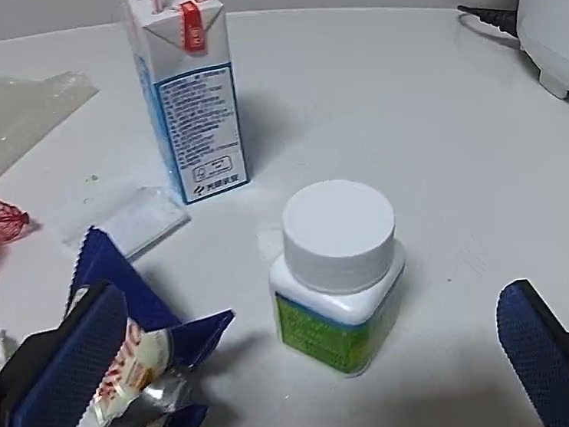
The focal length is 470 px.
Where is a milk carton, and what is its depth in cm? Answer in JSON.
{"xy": [182, 60], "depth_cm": 21.5}
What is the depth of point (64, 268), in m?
0.217
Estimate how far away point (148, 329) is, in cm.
16.6
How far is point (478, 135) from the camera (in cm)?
30.7
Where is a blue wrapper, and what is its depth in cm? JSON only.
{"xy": [161, 424], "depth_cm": 12.9}
